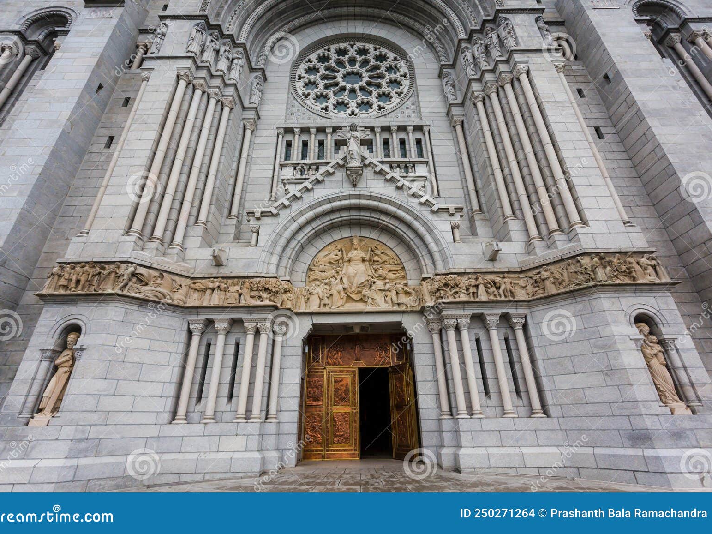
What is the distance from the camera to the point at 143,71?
14811 millimetres

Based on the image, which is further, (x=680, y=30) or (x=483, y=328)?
(x=680, y=30)

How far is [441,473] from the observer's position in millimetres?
8913

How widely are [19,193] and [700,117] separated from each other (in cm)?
2426

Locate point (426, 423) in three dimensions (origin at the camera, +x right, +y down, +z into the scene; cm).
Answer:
(210, 465, 1041)

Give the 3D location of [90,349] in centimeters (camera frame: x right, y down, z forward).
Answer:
(-685, 213, 888)

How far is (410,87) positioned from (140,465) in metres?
19.1

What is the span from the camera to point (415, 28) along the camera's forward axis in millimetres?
19073

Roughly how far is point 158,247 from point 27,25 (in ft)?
54.1

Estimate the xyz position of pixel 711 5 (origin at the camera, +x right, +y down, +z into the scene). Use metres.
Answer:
(17.42, -12.82, 17.25)

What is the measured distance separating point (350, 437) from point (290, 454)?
7.95ft

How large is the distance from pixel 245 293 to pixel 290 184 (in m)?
5.90

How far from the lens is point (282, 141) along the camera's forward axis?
641 inches

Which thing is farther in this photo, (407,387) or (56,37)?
(56,37)

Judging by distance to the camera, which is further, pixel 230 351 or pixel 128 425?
pixel 230 351

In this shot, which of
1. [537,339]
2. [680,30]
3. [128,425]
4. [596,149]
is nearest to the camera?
[128,425]

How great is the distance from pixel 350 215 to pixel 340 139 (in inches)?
147

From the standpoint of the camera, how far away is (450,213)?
12270 millimetres

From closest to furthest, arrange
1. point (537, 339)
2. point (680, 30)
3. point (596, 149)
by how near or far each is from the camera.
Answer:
1. point (537, 339)
2. point (596, 149)
3. point (680, 30)

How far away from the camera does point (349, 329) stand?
40.3 ft

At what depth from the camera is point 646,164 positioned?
13290 mm

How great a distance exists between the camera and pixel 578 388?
30.8ft

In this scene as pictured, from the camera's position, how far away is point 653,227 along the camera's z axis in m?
12.7
